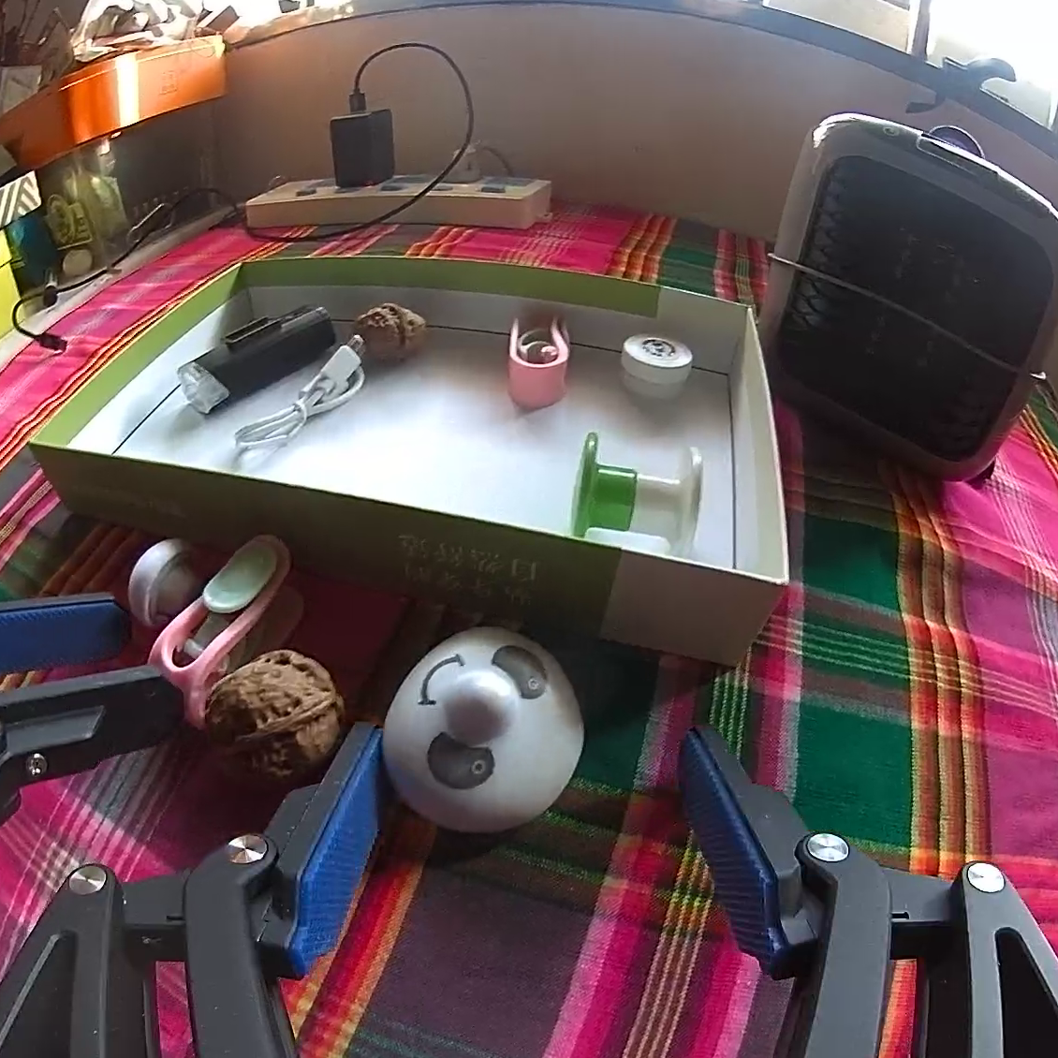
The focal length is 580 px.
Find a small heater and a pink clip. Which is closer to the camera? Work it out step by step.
Small heater: pixel (921, 271), depth ≈ 14.4 cm
Pink clip: pixel (542, 351), depth ≈ 20.1 cm
Compare the depths: 14.4 < 20.1
Answer: small heater
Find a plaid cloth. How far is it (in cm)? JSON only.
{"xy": [963, 681], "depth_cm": 14.0}
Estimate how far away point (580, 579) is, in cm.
12.7
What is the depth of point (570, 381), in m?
0.215
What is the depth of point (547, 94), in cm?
35.2
